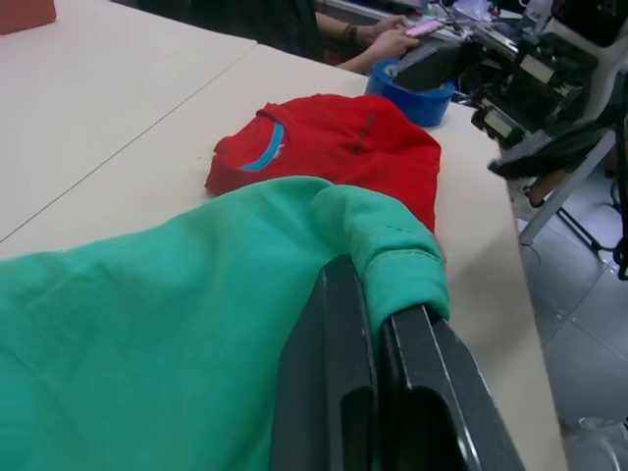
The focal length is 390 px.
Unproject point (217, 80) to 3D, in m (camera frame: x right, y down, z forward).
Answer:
(-0.124, -0.202, 0.510)

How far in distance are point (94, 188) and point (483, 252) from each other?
0.340m

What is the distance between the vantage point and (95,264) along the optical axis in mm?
119

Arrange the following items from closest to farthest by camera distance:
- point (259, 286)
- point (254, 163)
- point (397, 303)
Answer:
point (397, 303) → point (259, 286) → point (254, 163)

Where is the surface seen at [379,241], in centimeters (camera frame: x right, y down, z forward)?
(1.4, 0.2, 7.8)

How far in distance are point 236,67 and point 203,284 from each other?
1.688 feet

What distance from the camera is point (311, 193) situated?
122 mm

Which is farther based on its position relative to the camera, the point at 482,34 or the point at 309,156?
the point at 309,156

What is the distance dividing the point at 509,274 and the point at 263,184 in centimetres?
28.1

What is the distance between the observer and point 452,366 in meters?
0.058

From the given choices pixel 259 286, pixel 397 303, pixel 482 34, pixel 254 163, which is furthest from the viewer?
pixel 254 163

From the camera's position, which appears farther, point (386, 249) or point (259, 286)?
point (259, 286)

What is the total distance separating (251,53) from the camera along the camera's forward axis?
0.608 metres

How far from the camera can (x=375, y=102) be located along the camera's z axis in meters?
0.416

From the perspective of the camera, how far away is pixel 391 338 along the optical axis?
62mm

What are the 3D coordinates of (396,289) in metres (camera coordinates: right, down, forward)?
(0.015, 0.010, 0.067)

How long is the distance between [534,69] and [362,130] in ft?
0.659

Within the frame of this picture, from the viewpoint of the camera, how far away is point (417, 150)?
393 mm

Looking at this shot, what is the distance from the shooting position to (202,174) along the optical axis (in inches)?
14.01

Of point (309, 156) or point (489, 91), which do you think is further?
point (309, 156)

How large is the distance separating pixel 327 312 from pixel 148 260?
7.8 cm

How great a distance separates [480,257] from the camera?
1.115 ft

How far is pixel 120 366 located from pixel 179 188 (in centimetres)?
25.0
